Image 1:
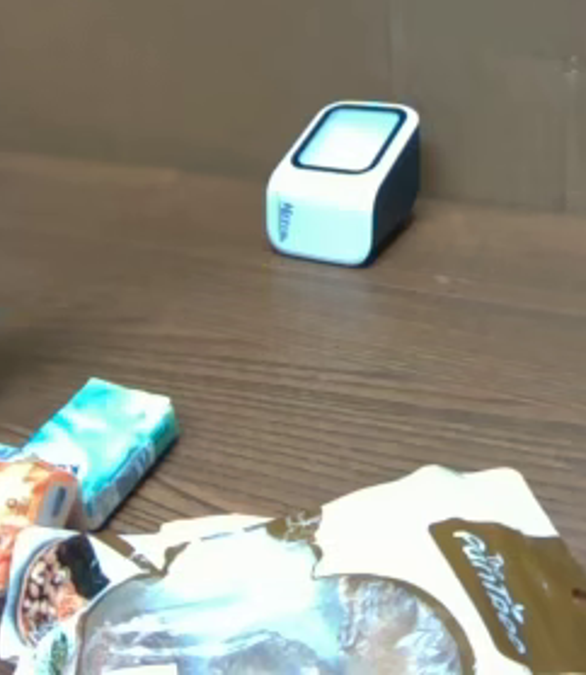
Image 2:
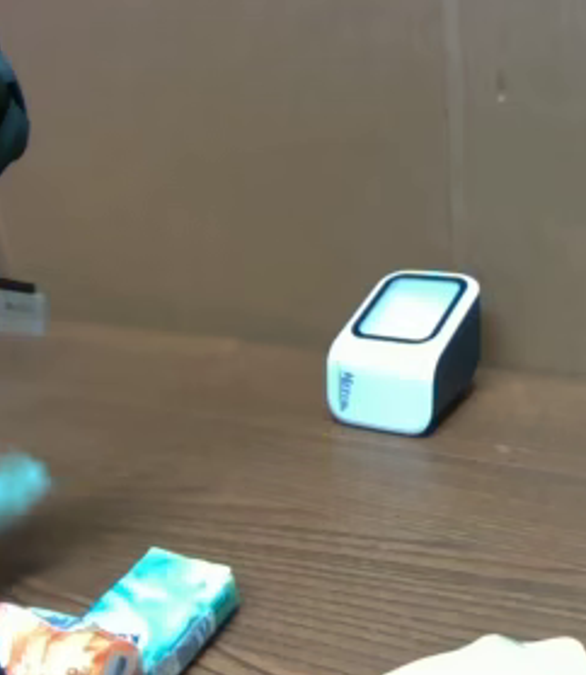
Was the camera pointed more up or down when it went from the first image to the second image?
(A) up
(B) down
(A)

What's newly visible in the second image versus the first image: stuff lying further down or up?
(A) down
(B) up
(B)

